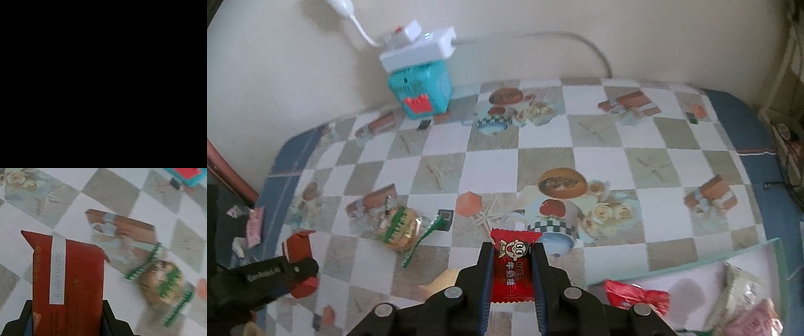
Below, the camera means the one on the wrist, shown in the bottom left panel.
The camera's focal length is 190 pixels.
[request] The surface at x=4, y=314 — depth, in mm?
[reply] 155 millimeters.
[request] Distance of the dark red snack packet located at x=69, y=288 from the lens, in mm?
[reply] 97 millimeters.
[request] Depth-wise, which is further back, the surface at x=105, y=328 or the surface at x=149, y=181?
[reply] The surface at x=149, y=181.
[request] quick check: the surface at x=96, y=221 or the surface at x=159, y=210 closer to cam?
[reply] The surface at x=96, y=221.
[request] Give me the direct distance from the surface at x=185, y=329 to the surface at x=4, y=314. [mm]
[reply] 215 millimeters.
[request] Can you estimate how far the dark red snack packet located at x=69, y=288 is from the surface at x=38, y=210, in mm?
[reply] 130 millimeters.
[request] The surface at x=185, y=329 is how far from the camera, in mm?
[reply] 216 millimeters.
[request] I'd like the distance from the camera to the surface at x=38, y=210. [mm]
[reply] 196 millimeters.
